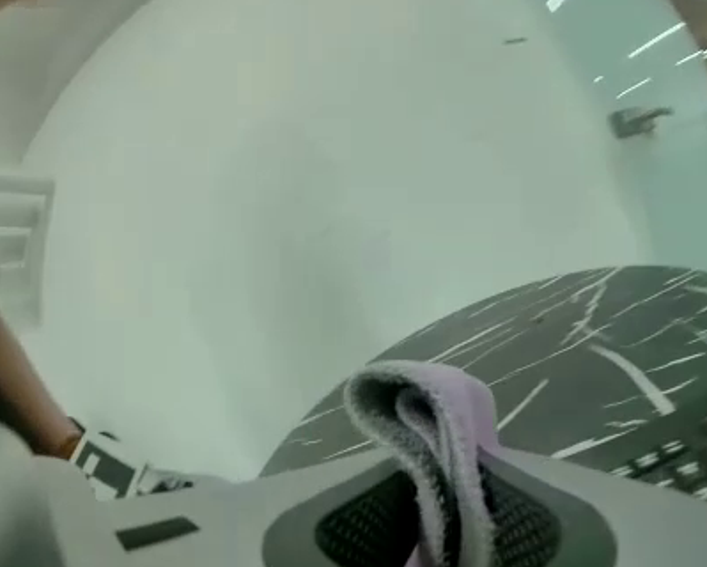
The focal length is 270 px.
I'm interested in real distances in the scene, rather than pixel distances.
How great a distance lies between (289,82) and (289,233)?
1.454 ft

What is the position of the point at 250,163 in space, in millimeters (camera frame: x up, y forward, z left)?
(334, 760, 300)

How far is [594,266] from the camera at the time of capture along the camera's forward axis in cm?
59.5

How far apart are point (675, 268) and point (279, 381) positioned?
0.980 meters

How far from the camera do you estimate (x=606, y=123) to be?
0.541 meters

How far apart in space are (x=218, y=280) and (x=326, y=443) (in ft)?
1.944

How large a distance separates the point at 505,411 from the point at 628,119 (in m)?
0.787

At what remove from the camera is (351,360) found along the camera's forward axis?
2.461 ft

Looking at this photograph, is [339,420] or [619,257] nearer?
[339,420]

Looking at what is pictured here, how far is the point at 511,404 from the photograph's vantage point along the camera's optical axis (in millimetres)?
236

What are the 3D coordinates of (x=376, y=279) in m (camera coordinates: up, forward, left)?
(0.012, 0.722, -0.060)

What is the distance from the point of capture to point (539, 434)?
174 mm

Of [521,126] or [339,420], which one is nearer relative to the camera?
[339,420]

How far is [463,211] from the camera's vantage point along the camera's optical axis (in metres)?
0.664

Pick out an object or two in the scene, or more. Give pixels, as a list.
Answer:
- cloth (445, 431)

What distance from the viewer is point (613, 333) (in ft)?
0.716

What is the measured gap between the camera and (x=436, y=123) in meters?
0.658
